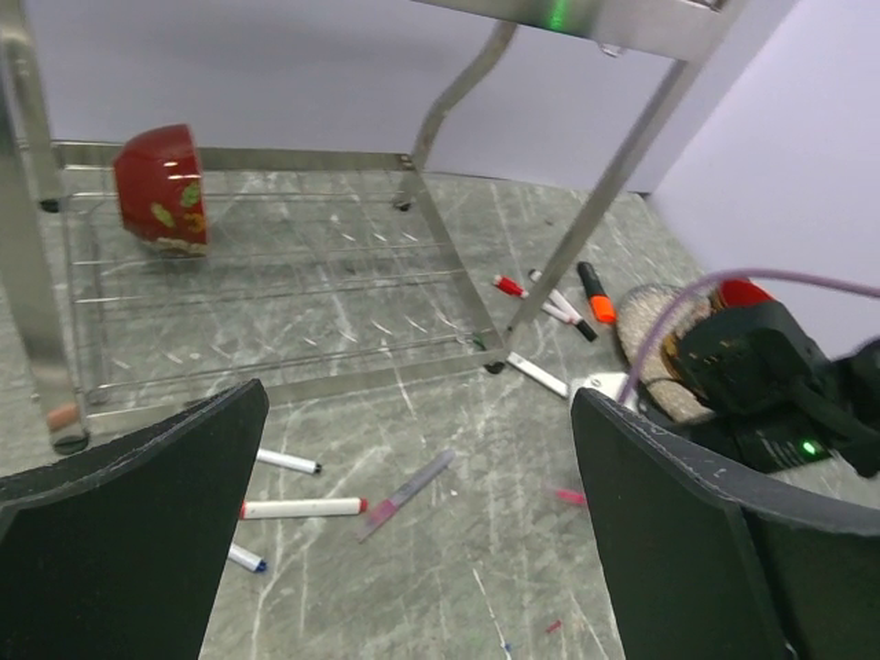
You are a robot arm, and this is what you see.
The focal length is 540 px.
Looking down the gripper's axis, the fingertips are behind the red bowl seen at (157, 171) by 28.6 cm.
Compared with the jaws, the red bowl seen at (157, 171) is off to the left.
